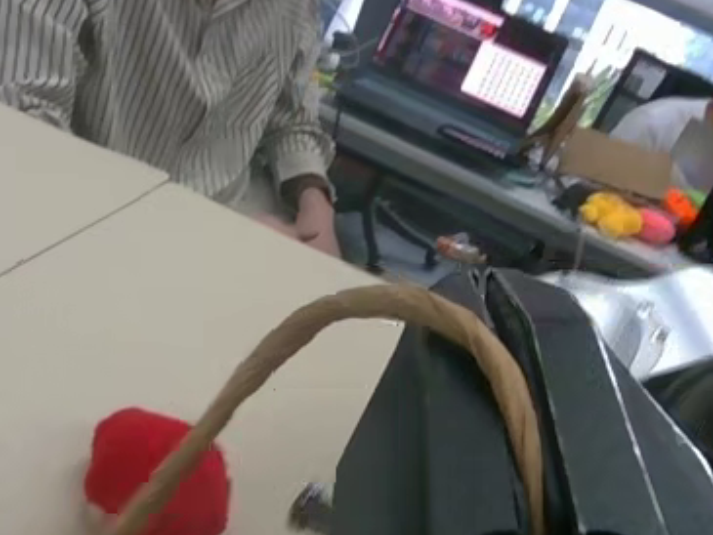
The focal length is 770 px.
Q: Where in the image can you see the small round red plush toy?
A: (x=198, y=510)
Q: What's the as-the-crow-flies distance from the surface at (x=233, y=125) to the surface at (x=301, y=0) (cm)?
A: 19.5
Q: I need to know: is the surface at (x=661, y=180) over 76 centimetres from the camera?
A: yep
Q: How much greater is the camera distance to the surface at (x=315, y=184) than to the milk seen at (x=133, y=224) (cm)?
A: not in view
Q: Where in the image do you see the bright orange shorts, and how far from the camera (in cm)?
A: no bright orange shorts visible
